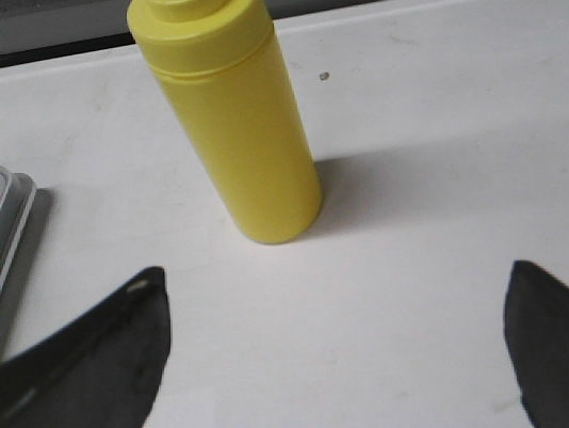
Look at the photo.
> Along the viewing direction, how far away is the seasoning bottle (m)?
0.233m
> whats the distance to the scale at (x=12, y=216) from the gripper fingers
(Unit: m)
0.333m
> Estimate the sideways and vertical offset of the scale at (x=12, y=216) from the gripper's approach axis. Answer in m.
0.225m to the left, 0.091m down
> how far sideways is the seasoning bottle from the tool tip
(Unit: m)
0.050m to the left
